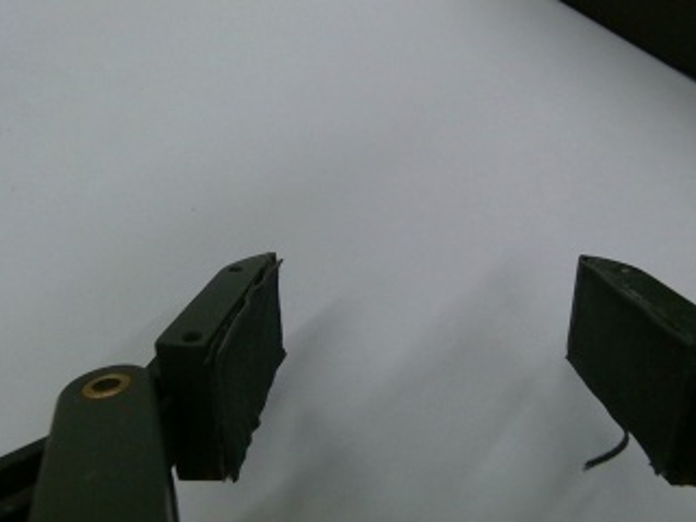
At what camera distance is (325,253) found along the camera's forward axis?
150 mm

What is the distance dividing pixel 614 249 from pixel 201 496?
14.0 cm

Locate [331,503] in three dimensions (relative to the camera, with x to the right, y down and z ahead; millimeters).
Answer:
(-4, 59, 116)

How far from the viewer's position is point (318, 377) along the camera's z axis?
0.131 meters

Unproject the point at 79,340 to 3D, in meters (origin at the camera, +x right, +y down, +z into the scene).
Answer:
(-0.076, 0.023, 0.140)

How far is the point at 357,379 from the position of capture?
0.130m

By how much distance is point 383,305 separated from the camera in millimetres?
141

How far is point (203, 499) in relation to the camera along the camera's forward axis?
0.118m

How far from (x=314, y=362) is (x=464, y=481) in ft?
0.164

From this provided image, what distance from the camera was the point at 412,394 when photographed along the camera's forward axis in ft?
0.418

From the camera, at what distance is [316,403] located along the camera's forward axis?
128 mm

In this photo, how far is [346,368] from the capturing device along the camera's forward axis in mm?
132

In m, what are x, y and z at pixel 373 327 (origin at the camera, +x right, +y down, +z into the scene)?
(0.008, 0.019, 0.137)

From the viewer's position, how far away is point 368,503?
115 mm
